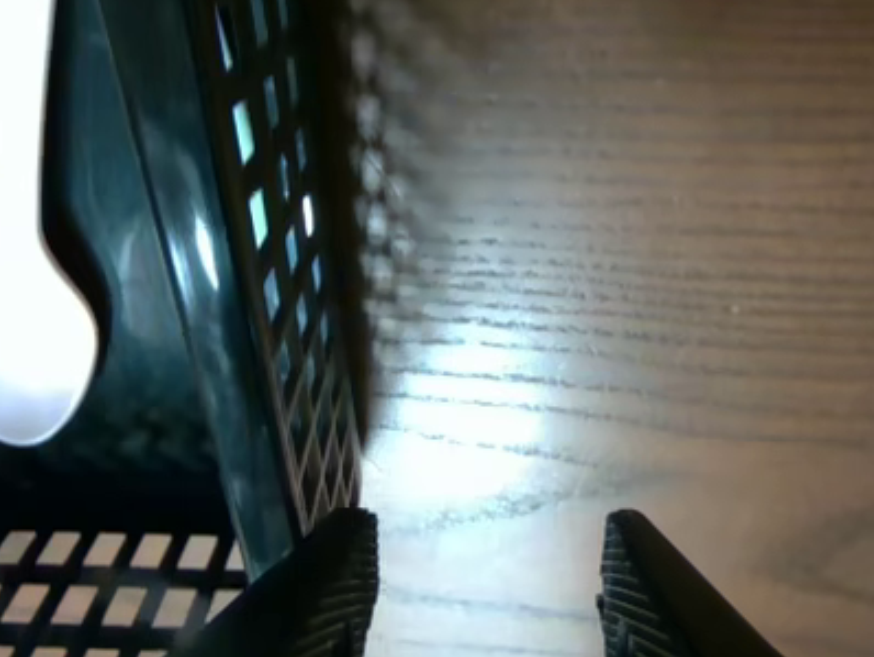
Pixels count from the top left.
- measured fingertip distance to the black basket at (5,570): 15.3 cm
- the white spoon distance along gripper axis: 7.6 cm
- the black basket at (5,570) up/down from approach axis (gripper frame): 6.6 cm down
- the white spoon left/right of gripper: Left
